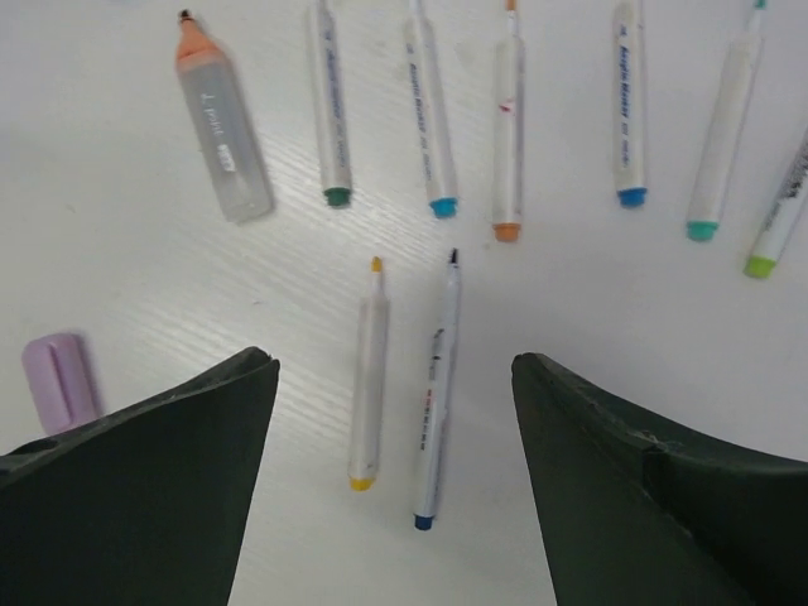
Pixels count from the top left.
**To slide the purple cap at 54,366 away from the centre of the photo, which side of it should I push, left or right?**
right

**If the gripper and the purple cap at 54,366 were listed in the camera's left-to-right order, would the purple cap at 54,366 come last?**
no

